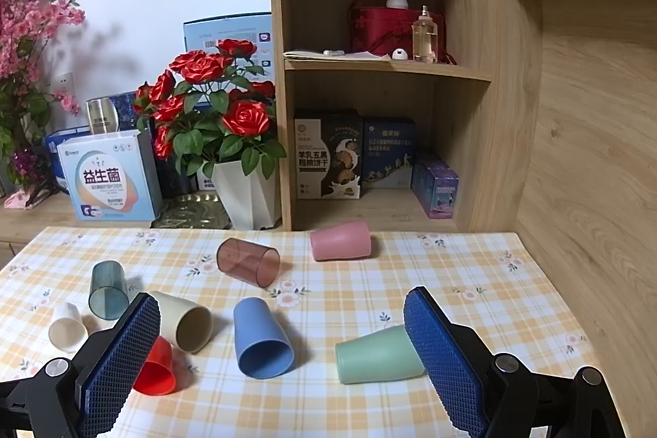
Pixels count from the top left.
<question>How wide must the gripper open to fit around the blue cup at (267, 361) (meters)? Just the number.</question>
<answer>0.061</answer>
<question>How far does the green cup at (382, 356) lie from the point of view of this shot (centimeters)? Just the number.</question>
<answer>35.3</answer>
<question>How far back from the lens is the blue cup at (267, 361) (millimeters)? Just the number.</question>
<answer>414</answer>
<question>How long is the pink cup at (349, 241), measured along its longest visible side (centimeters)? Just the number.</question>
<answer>10.8</answer>
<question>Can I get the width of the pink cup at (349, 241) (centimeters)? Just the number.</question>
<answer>6.2</answer>
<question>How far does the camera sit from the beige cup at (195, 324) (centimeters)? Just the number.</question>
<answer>46.1</answer>
